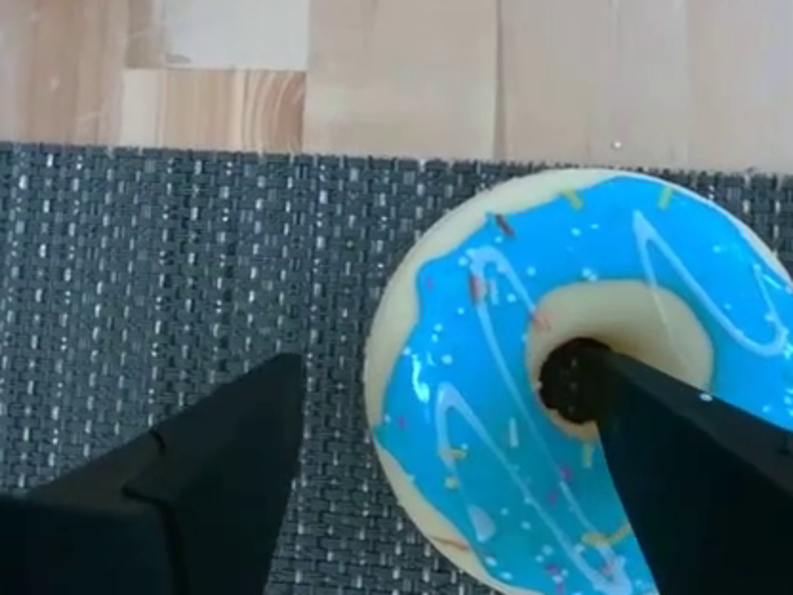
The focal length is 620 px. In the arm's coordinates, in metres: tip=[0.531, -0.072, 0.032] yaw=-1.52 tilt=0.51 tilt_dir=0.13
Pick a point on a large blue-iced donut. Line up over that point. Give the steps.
Large blue-iced donut: at (517, 443)
Going straight down, the gripper lands at: (454, 385)
Error right in the picture ≈ 0.011 m
Error up in the picture ≈ -0.010 m
Picture right, in the arm's axes = (cos(yaw), sin(yaw)) = (cos(-1.52), sin(-1.52)) = (0.051, -0.999)
Picture up, in the arm's axes = (-sin(yaw), cos(yaw)) = (0.999, 0.051)
Move = error right × picture right + error up × picture up = 0.011 × (0.051, -0.999) + (-0.010) × (0.999, 0.051) = (-0.009, -0.011) m
Target = tip + move = (0.531, -0.072) + (-0.009, -0.011) = (0.522, -0.083) m
Distance to move = √((-0.009)² + (-0.011)²) = 0.014 m
Lined up to begin with (within 0.02 m)? 0.014 < 0.02, so yes
